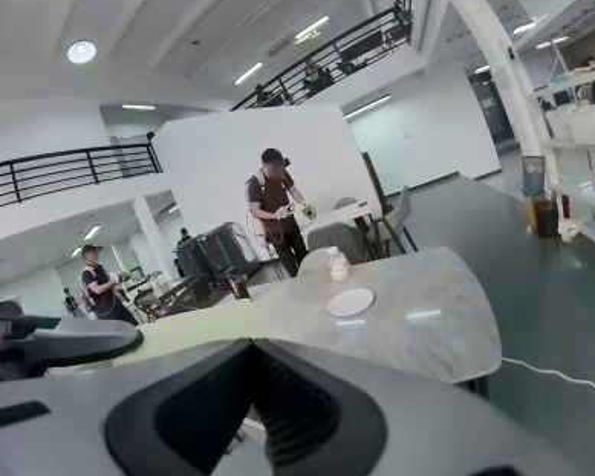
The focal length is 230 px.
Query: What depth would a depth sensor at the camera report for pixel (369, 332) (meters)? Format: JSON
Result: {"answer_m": 0.60}
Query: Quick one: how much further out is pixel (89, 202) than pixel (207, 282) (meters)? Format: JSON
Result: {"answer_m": 0.68}
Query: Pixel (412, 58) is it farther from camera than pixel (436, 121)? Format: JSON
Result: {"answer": false}
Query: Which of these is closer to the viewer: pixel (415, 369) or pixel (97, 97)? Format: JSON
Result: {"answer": "pixel (415, 369)"}
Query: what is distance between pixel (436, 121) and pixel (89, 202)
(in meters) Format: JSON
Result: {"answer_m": 7.40}
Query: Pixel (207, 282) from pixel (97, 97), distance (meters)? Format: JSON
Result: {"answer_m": 5.43}
